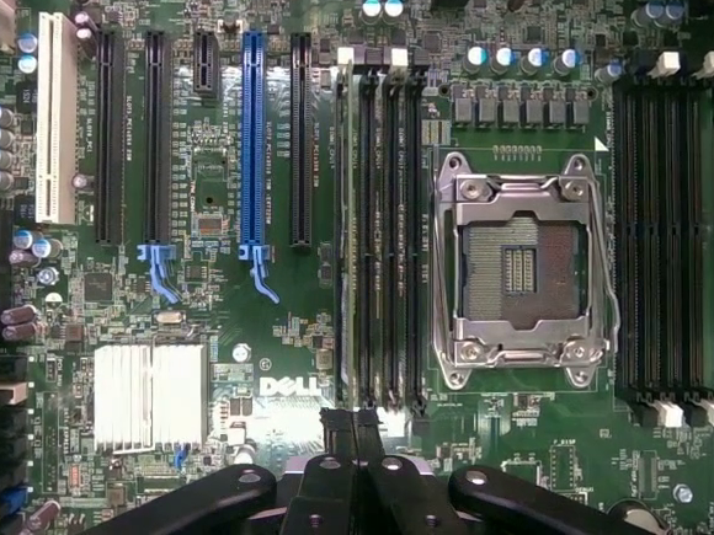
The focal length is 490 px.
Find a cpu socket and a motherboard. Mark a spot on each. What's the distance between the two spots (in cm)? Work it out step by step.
Cpu socket: at (523, 298), depth ≈ 21.2 cm
Motherboard: at (404, 181), depth ≈ 21.3 cm
Difference in the image plane ≈ 7.3 cm
Depth difference = 21.3 - 21.2 = 0.1 cm
Straight-line distance = √(difference in the image plane² + depth difference²) = √(7.3² + 0.1²) = 7.3 cm
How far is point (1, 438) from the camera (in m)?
0.198
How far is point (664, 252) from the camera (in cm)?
21.5
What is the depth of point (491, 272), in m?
0.212
